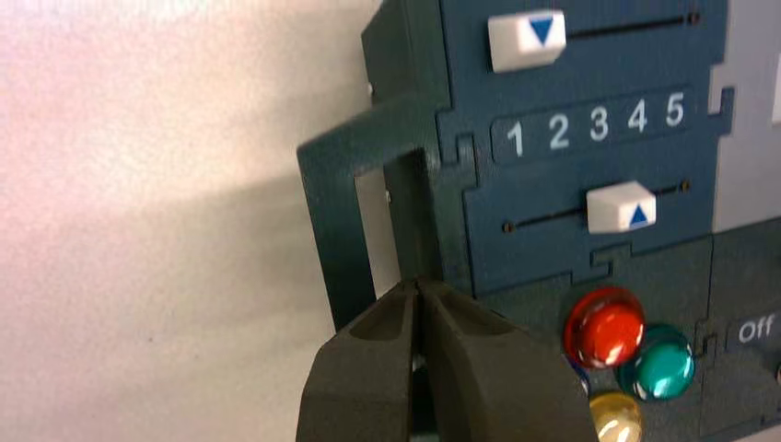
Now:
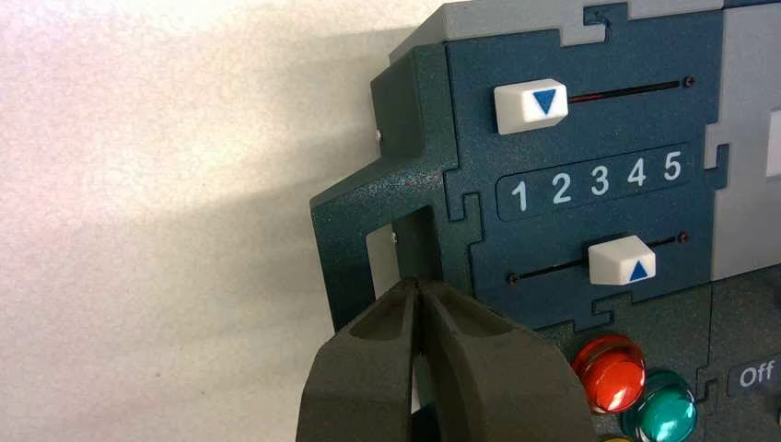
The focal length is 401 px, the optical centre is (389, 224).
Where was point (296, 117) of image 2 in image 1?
[285, 74]
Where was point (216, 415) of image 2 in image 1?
[219, 398]
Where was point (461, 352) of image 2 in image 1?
on the gripper
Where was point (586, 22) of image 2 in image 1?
out of view
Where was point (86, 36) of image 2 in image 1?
out of view
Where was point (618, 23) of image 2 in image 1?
out of view
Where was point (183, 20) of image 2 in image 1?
out of view
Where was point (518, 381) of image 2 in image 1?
on the gripper
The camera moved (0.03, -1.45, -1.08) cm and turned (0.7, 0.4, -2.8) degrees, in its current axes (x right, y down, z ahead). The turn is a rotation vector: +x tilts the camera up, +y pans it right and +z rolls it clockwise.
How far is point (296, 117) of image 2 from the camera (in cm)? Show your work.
Same point in image 1: (285, 74)
Lens distortion: small
Without the rotation = (285, 74) rotated by (-0.7, -0.4, 2.8) degrees = (290, 74)
Disparity in y = 74 - 117 = -43 px
Pixels from centre = 74 - 224 = -150 px
Depth = (focal length * move down - pixels from centre * move ahead) / disparity = (401 * (-1.45) - (-150) * (-1.08)) / (-43) = (-581.45 - 162) / (-43) = -743.45 / (-43) = 17.3 cm
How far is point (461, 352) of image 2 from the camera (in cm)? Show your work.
Same point in image 1: it moves with the camera, so can't triangulate
Estimated depth: about 8.3 cm
